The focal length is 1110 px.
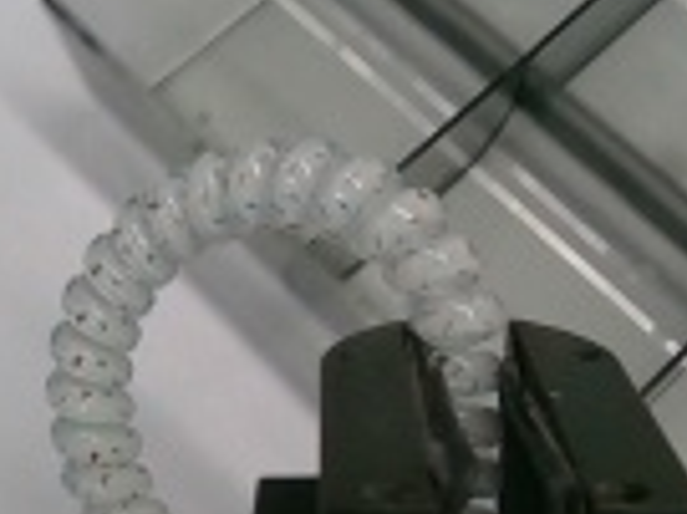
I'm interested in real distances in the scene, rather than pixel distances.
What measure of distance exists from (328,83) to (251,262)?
0.04m

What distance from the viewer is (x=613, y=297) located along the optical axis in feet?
0.71

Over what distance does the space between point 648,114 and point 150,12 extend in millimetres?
102

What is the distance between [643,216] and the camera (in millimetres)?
218

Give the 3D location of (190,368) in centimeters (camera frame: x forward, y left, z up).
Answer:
(21.7, 3.0, -2.2)

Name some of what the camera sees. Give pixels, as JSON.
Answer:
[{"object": "white spiral hair tie", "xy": [129, 379]}]

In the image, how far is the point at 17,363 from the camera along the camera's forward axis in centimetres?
21.9

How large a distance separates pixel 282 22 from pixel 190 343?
7.4 centimetres

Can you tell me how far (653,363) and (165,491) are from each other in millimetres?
96

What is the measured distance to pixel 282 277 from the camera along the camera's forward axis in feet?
0.73

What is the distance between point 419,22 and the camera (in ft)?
0.76

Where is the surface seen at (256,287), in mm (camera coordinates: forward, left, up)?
(222, 17, -6)

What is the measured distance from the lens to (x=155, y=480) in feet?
0.68

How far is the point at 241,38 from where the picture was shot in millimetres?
243

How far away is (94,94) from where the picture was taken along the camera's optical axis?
23.3 centimetres
